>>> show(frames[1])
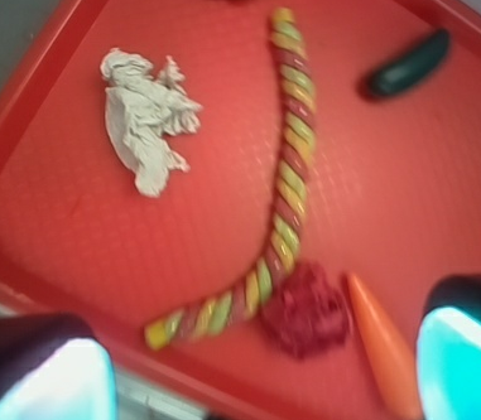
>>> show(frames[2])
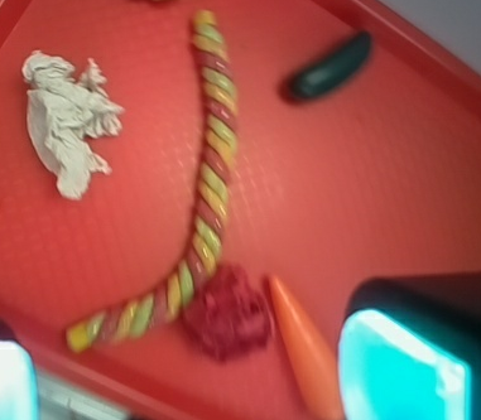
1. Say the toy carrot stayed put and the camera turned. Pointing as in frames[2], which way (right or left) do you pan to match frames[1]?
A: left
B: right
A
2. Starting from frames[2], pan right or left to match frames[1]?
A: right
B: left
B
